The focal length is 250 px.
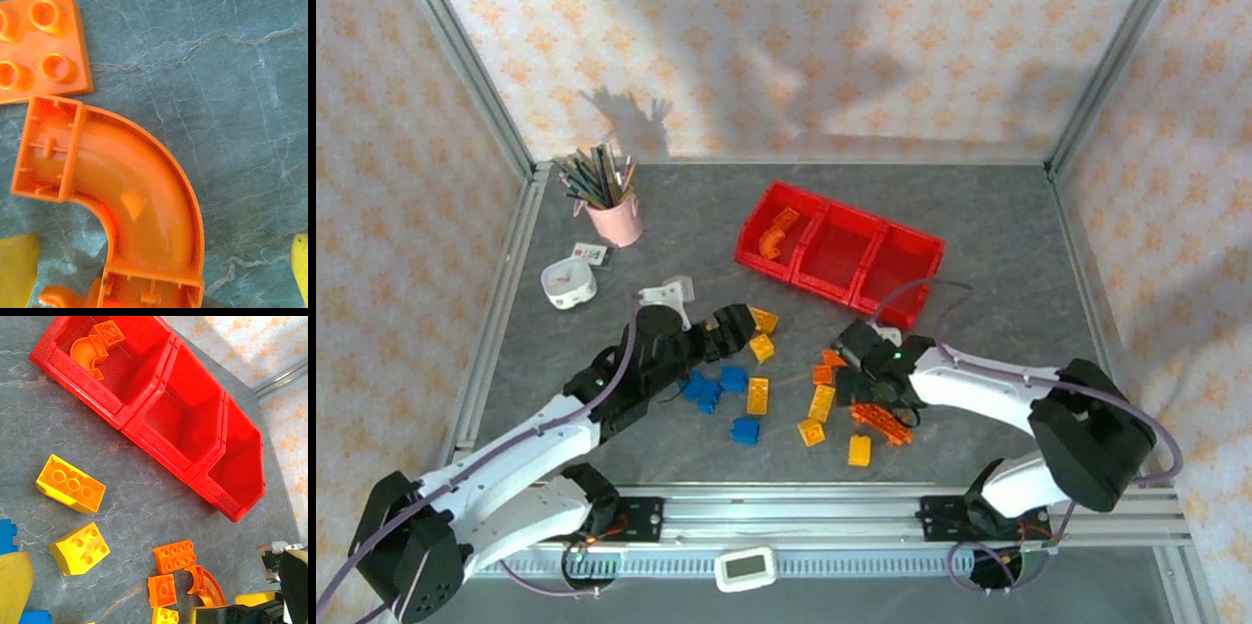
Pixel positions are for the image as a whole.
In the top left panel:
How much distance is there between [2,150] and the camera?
0.325ft

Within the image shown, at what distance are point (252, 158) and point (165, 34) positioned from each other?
2.26 inches

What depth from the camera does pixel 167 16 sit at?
0.090 m

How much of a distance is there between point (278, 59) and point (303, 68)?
0.034 ft

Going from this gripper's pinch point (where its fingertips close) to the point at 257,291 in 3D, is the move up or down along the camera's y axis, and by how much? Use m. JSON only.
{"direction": "down", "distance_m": 0.025}

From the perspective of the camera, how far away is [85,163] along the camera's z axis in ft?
0.277

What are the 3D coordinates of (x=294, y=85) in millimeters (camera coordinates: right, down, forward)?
(54, -26, 92)

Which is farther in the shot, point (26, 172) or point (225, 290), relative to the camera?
point (225, 290)

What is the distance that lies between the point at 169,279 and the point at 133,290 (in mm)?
14

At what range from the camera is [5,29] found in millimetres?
80

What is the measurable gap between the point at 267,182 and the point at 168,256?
0.048 metres

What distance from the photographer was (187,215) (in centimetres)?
8.9

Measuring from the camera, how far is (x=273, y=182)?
98mm

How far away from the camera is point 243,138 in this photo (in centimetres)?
9.6

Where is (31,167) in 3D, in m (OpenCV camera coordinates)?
(-0.041, 0.004, 0.085)

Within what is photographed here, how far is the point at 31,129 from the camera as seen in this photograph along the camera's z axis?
83mm

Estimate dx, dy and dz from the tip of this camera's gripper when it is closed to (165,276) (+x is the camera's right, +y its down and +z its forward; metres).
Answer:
(-0.001, 0.007, -0.009)

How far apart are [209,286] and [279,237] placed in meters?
0.036

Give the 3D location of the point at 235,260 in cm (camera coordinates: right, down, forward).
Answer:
(3.4, 4.5, 10.4)

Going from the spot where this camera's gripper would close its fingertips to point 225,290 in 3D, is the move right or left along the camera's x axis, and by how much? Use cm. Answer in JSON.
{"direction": "right", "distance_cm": 2.6}

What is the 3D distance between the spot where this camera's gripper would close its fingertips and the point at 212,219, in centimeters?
2.2

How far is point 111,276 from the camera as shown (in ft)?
0.290
